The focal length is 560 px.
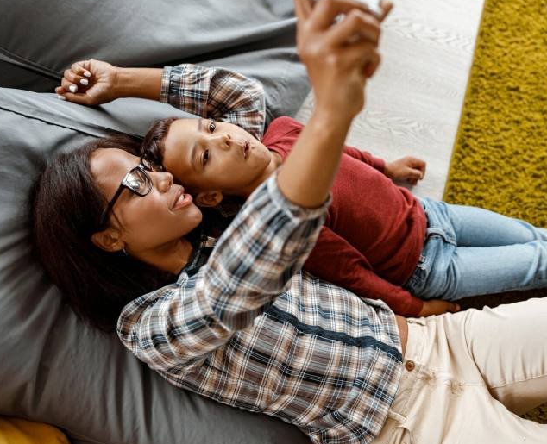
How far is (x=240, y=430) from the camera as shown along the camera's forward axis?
104 cm

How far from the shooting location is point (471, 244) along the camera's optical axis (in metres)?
1.29

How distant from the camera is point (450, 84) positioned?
5.06 ft

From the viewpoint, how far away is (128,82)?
1.16 metres

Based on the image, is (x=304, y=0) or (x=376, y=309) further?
(x=376, y=309)

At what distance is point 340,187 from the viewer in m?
1.15

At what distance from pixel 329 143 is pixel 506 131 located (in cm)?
105

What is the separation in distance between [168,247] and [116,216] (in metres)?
0.11

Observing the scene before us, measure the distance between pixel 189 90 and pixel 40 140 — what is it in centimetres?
31

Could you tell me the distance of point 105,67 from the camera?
1150 millimetres

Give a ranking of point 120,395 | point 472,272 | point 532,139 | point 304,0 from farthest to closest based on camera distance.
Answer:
point 532,139
point 472,272
point 120,395
point 304,0

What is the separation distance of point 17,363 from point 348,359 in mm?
566

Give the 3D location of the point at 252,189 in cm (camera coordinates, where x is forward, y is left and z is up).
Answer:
(110, 4, 6)

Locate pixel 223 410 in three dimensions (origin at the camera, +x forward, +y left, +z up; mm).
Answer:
(1044, 94, -354)

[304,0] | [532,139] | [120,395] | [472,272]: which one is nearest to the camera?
[304,0]

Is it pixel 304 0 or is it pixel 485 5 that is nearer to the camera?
pixel 304 0

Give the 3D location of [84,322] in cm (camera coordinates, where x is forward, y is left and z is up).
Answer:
(102, 35, -18)

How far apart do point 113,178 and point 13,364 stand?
13.9 inches

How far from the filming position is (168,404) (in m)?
1.03

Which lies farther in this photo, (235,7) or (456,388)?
(235,7)

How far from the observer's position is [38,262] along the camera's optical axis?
1.02 metres

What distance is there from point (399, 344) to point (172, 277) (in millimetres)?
443

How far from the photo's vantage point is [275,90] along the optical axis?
50.8 inches
